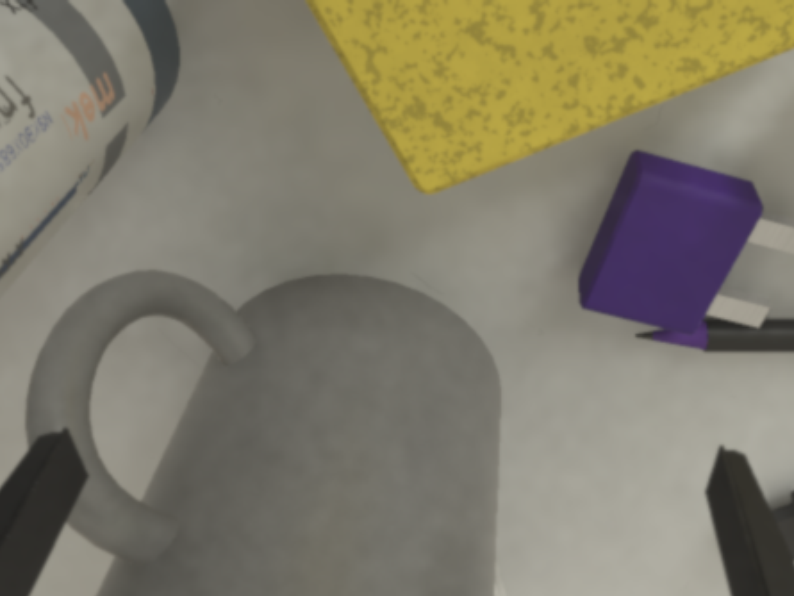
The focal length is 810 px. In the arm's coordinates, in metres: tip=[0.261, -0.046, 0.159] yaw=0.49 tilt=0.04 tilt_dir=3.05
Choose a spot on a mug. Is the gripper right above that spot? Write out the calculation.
Mug: pixel (291, 466)
Where the gripper would land: (451, 140)
Error right in the image ≈ -0.025 m
Error up in the image ≈ -0.039 m
Image right, in the arm's axes = (cos(yaw), sin(yaw)) = (cos(0.49), sin(0.49)) = (0.882, 0.471)
Image up, in the arm's axes = (-sin(yaw), cos(yaw)) = (-0.471, 0.882)
Move = error right * image right + error up * image up = -0.025 * (0.882, 0.471) + (-0.039) * (-0.471, 0.882) = (-0.004, -0.046) m
New position = tip + move = (0.261, -0.046) + (-0.004, -0.046) = (0.257, -0.092) m
Distance to move = sqrt((-0.004)^2 + (-0.046)^2) = 0.046 m
Lined up (within 0.02 m)? 0.046 >= 0.02, so no
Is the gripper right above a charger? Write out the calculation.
Charger: pixel (680, 245)
Where the gripper would land: (451, 140)
Error right in the image ≈ 0.052 m
Error up in the image ≈ -0.017 m
Image right, in the arm's axes = (cos(yaw), sin(yaw)) = (cos(0.49), sin(0.49)) = (0.882, 0.471)
Image up, in the arm's axes = (-sin(yaw), cos(yaw)) = (-0.471, 0.882)
Move = error right * image right + error up * image up = 0.052 * (0.882, 0.471) + (-0.017) * (-0.471, 0.882) = (0.054, 0.009) m
New position = tip + move = (0.261, -0.046) + (0.054, 0.009) = (0.315, -0.037) m
Distance to move = sqrt(0.054^2 + 0.009^2) = 0.055 m
Lined up (within 0.02 m)? 0.055 >= 0.02, so no
